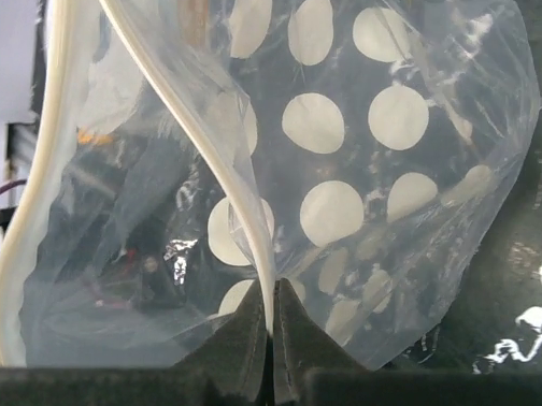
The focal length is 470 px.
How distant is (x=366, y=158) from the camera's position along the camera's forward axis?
22.2cm

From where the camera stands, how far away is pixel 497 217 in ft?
1.023

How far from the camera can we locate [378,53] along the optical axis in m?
0.227

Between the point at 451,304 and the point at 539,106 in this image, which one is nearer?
the point at 539,106

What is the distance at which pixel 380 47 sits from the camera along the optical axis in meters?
0.227

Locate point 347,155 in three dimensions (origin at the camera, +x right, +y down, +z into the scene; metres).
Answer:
(0.036, -0.022, 0.221)

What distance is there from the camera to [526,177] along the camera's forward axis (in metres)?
0.299

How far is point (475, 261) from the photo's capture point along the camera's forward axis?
32.3cm

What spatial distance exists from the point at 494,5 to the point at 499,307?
201 millimetres

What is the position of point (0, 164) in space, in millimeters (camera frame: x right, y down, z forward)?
(-438, -61, 760)

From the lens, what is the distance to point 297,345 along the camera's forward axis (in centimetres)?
8.9

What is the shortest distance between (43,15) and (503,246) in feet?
2.265

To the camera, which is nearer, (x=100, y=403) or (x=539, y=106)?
(x=100, y=403)

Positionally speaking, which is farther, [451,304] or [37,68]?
[37,68]

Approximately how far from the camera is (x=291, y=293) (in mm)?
127

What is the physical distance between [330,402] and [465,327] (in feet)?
1.106
